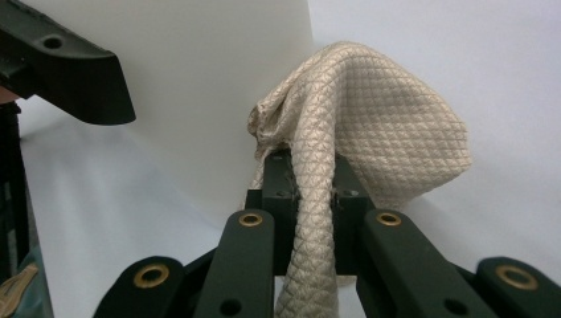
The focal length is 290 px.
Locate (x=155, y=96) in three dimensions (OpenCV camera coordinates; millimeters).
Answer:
(-48, -24, 110)

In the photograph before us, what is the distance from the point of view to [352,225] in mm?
75

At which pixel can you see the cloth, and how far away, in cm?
[357,133], 9.9 cm

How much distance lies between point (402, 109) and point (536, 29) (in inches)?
6.97

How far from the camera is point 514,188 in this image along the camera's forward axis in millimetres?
133

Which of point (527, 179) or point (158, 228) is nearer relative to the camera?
point (527, 179)

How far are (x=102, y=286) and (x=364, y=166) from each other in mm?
149

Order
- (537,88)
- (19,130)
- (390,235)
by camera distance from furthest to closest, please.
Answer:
(19,130) > (537,88) > (390,235)

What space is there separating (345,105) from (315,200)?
0.117 feet

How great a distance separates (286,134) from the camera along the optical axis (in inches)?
3.78

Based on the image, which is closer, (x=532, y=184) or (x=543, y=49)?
(x=532, y=184)

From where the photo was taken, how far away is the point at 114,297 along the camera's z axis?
0.165 feet

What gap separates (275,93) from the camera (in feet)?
0.317

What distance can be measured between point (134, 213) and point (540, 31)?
0.288 meters

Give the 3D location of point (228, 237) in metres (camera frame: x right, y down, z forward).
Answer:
(-0.012, 0.018, 0.064)

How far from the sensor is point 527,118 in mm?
153

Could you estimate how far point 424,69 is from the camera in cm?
19.3

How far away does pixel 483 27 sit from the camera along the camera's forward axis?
0.204 meters
